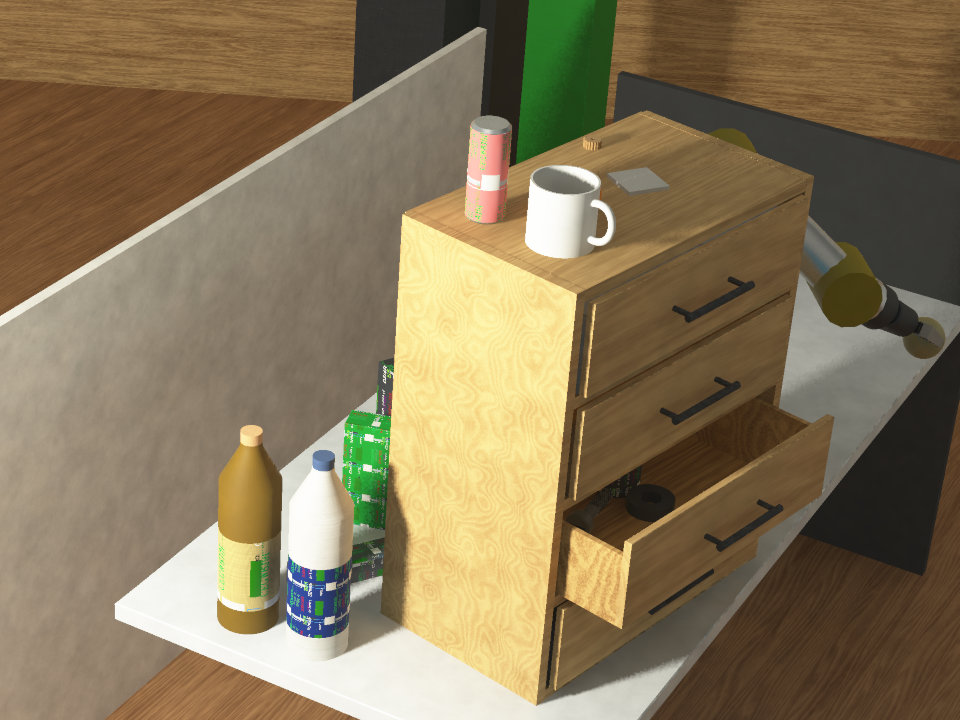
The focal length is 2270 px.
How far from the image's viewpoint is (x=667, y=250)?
291.4cm

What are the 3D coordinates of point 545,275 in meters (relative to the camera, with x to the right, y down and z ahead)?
(0.082, -0.105, 2.826)

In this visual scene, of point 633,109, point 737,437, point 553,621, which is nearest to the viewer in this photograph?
point 553,621

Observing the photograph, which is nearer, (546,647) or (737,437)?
(546,647)

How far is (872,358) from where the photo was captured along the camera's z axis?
4023 mm

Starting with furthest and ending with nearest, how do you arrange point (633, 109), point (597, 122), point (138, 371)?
point (597, 122) → point (633, 109) → point (138, 371)

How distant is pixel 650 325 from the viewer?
9.610 ft

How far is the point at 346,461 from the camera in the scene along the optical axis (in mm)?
3406

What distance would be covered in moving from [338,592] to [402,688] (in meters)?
0.16

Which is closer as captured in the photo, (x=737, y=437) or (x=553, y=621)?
(x=553, y=621)

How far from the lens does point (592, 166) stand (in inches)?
122.80

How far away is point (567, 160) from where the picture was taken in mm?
3131

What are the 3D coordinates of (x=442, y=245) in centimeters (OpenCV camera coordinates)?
(-4.8, -14.8, 291.9)

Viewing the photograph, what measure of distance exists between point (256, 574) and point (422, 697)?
288 millimetres

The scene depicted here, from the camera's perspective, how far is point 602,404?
9.553ft

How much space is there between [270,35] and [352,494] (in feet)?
10.07

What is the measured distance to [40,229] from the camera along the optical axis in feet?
18.24

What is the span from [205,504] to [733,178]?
1354mm

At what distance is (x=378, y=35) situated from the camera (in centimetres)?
535.1

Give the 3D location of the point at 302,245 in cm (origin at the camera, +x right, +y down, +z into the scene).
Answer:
(-32.0, -20.7, 408.7)

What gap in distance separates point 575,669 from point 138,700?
1.16 m

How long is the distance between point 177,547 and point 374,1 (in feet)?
5.85

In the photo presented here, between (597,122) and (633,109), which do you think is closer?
(633,109)
